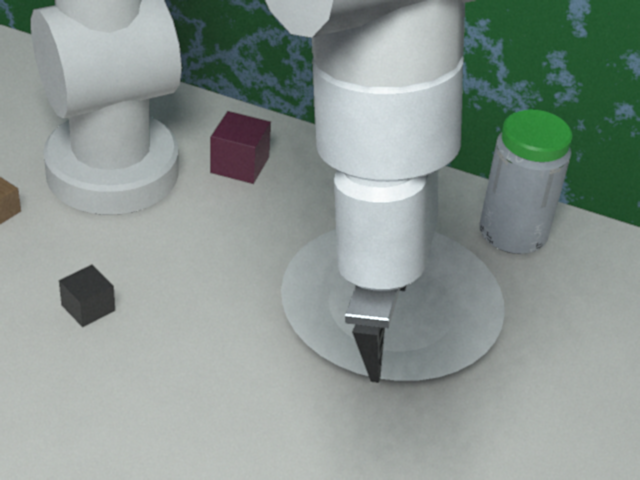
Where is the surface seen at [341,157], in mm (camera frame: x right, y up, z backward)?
(10, 40, -574)

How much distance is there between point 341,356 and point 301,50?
0.722 metres

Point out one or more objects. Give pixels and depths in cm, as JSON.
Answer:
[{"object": "plate", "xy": [423, 318], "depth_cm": 100.6}, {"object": "block", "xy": [87, 295], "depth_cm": 95.9}]

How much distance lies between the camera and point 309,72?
1604mm

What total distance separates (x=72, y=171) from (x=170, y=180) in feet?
0.294

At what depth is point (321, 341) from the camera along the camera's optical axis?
0.966 metres

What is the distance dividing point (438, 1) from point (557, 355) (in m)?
0.526

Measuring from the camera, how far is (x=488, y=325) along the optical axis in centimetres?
99.3

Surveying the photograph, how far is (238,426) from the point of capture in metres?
0.911

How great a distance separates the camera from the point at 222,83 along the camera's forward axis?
1678mm

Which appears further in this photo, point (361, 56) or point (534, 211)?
point (534, 211)

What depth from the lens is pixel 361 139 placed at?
562mm

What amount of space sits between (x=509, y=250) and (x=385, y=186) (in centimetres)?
52.2

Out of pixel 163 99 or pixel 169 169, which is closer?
pixel 169 169

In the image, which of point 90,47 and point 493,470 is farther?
point 90,47

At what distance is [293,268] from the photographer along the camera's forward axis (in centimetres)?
102.6

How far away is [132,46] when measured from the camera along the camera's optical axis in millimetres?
996

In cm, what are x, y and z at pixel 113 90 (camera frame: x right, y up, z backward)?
(-17.5, 12.7, -100.6)
